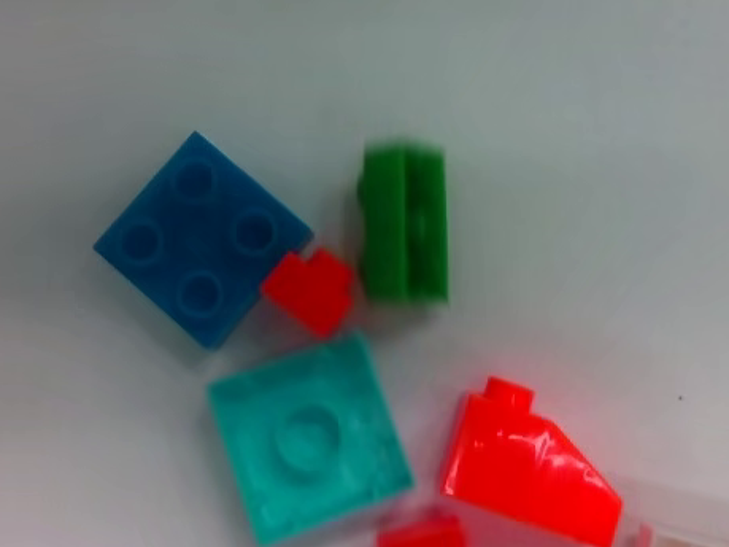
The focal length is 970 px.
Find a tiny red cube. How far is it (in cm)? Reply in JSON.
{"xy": [313, 290], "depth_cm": 18.2}
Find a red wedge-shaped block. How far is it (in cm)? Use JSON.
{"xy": [531, 473], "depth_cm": 17.4}
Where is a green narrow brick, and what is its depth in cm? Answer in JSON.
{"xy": [404, 223], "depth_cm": 18.2}
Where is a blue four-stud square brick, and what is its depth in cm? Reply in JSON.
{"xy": [199, 236], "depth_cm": 18.7}
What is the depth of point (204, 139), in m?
0.191
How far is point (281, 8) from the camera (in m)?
0.203
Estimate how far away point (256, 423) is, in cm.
18.4
